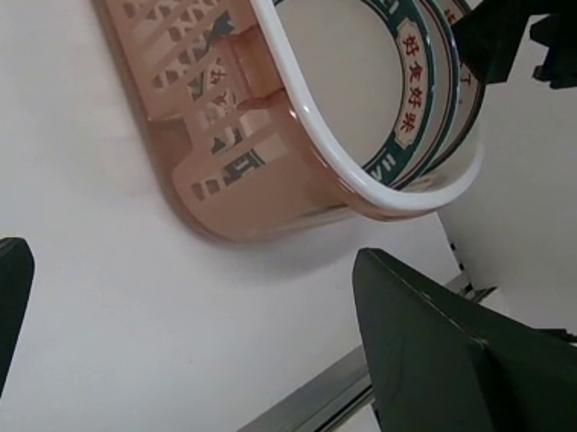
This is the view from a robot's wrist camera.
Operator: Looking at this photo, is the surface at [130, 47] or the surface at [334, 315] farther from where the picture was taken?
Robot: The surface at [334, 315].
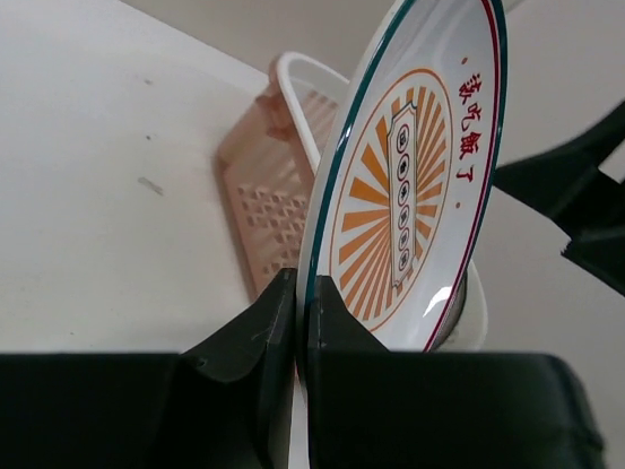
Operator: Looking at this photo, is the surface at [527, 288] or the surface at [255, 9] farther from where the picture was taken?
Robot: The surface at [527, 288].
